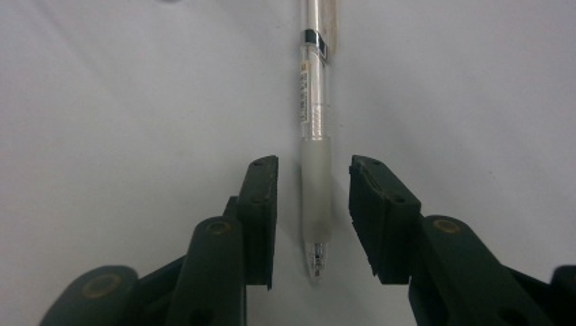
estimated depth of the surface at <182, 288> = 5.1 cm.
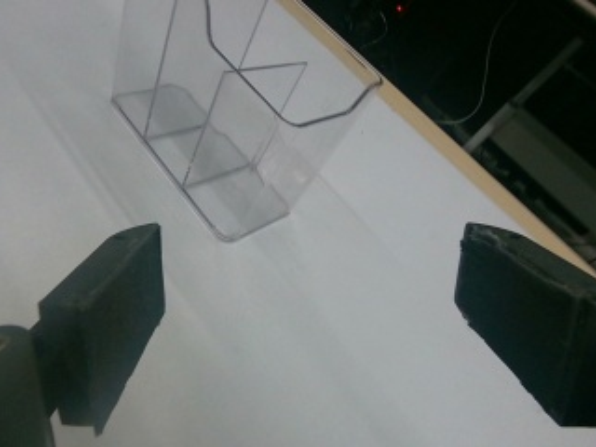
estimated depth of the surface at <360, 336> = 22.4 cm.
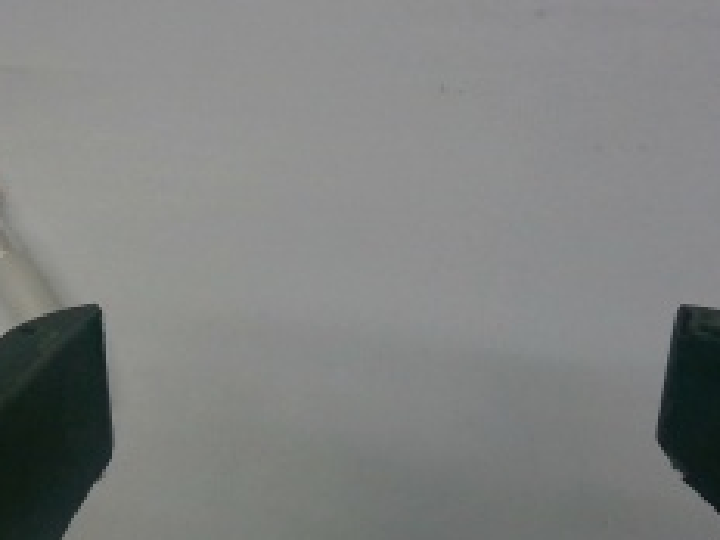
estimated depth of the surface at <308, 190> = 20.2 cm.
